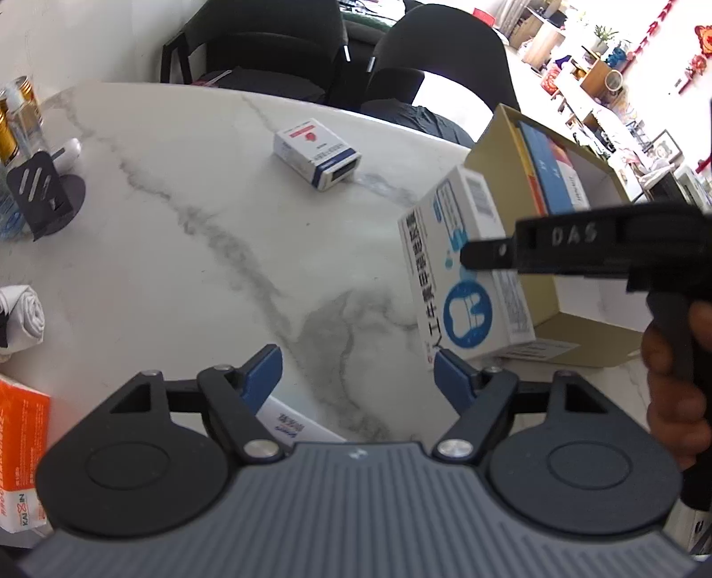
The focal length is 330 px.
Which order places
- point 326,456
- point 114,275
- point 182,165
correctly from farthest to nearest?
point 182,165, point 114,275, point 326,456

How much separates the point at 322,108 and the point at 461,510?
476mm

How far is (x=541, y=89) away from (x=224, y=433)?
399.4 centimetres

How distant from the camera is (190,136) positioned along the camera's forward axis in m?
0.343

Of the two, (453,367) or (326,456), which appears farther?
(453,367)

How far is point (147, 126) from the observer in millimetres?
333

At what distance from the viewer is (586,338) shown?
0.831 feet

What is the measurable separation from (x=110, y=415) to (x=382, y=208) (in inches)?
13.33

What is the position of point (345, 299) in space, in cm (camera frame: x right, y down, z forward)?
(-1.2, 2.1, 30.5)

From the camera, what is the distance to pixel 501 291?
180 millimetres

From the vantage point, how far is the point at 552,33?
268.5cm

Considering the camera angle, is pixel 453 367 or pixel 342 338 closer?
pixel 453 367

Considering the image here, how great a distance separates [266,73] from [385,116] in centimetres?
42.7

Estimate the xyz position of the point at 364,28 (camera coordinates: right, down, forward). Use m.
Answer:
(0.020, -0.836, 0.889)

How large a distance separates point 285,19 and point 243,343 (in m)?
1.002

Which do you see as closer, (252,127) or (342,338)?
(342,338)

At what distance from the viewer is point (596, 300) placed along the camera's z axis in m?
0.398

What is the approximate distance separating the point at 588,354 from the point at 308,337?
299mm

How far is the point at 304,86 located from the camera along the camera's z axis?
0.925 meters

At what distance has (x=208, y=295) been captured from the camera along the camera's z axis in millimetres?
270

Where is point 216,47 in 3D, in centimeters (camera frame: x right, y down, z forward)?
(-48.1, -78.1, 85.5)

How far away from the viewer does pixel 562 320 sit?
22.6 centimetres

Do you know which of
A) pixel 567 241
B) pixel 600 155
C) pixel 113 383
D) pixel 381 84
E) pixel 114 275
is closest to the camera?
pixel 567 241
